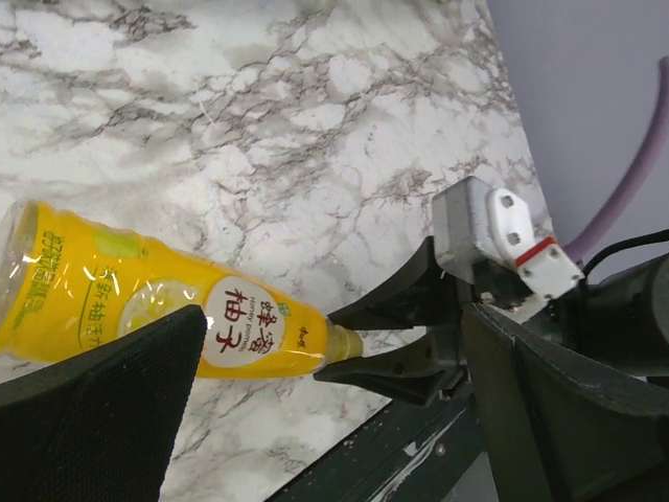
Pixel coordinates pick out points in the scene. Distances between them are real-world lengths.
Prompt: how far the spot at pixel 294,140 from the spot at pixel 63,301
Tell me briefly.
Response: Close to 11.1 inches.

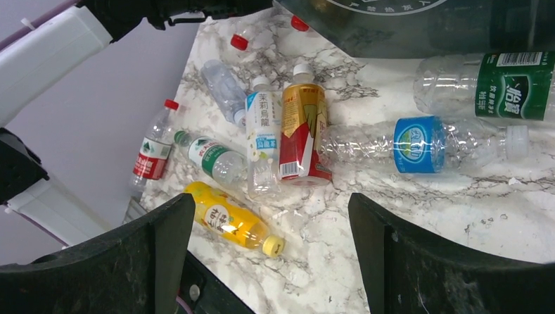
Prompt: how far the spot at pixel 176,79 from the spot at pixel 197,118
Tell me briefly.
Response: Close to 7.6 inches.

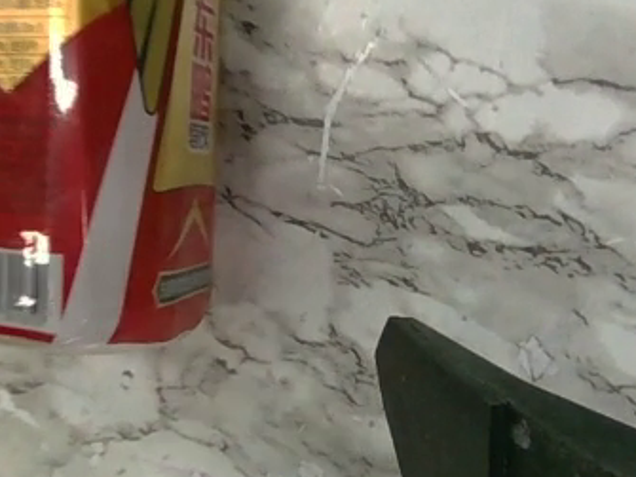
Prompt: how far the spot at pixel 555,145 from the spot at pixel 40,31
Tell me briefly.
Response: Close to 5.1 inches.

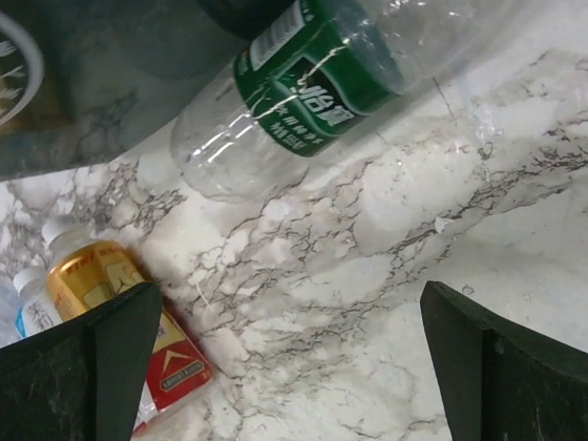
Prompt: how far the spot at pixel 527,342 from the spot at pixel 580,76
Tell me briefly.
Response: Close to 6.0 inches.

